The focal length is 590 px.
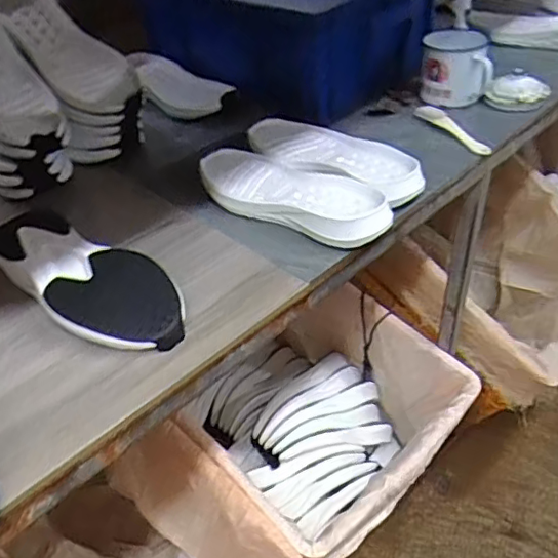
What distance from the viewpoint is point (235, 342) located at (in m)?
0.592

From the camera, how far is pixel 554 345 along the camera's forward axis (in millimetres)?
1212

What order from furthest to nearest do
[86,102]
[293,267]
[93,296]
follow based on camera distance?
1. [86,102]
2. [293,267]
3. [93,296]

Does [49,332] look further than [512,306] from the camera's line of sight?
No

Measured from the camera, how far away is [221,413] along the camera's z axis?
1.329 m

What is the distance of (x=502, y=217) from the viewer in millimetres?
1485

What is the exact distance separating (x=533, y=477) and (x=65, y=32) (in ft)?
4.728

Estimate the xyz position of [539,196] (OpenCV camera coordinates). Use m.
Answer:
(0.627, -0.199, 1.416)

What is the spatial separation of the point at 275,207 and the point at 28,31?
478mm

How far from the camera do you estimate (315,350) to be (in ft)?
4.479

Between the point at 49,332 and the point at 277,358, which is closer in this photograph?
the point at 49,332

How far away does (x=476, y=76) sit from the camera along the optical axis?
90.1 centimetres

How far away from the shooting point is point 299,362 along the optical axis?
1484 mm

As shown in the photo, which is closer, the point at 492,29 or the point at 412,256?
the point at 492,29

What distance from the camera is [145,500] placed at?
1.027m

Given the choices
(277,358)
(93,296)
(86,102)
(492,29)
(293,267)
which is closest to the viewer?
(93,296)

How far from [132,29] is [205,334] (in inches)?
29.15

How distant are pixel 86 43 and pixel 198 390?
57.2 cm

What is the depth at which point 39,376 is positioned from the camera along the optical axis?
0.565m

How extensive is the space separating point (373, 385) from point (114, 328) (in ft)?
2.733

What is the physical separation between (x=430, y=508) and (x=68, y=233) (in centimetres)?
117.5

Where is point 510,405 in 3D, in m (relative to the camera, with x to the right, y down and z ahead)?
(0.476, 0.261, 1.209)

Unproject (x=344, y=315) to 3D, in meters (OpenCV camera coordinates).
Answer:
(0.137, 0.076, 1.233)
